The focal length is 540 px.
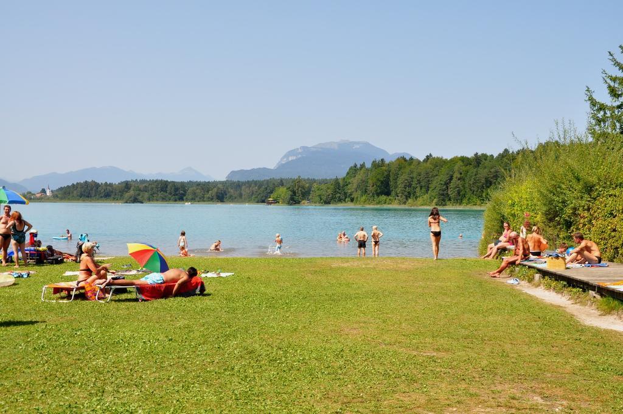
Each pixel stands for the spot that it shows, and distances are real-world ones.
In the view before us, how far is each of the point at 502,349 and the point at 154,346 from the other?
16.5 feet

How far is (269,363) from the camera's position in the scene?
705cm

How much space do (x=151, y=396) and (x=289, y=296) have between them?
21.0 feet

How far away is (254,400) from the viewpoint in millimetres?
5758

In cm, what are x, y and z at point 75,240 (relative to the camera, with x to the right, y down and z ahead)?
(-2274, 320, 5250)

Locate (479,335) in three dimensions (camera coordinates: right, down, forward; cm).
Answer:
(267, 205, 867)

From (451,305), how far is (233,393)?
6395 millimetres

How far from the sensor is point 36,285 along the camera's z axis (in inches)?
527

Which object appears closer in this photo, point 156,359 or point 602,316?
point 156,359

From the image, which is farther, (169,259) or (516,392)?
(169,259)

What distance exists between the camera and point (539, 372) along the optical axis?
6.77m

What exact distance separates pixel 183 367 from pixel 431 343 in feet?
11.9

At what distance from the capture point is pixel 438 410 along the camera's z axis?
5.48m

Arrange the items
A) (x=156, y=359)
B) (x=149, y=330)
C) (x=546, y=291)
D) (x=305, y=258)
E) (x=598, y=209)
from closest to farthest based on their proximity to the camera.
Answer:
(x=156, y=359) → (x=149, y=330) → (x=546, y=291) → (x=598, y=209) → (x=305, y=258)

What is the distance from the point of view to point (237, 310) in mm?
10570

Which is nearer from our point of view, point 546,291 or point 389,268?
point 546,291

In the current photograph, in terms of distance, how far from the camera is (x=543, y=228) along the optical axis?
70.0ft

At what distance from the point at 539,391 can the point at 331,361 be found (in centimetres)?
252

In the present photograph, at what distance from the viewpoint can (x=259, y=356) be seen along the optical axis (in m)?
7.37

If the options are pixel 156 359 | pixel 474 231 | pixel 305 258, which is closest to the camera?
pixel 156 359

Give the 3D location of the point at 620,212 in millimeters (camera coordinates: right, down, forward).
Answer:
(9201, 172, 16188)

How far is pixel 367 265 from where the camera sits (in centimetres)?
1827

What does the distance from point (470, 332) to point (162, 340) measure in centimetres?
487
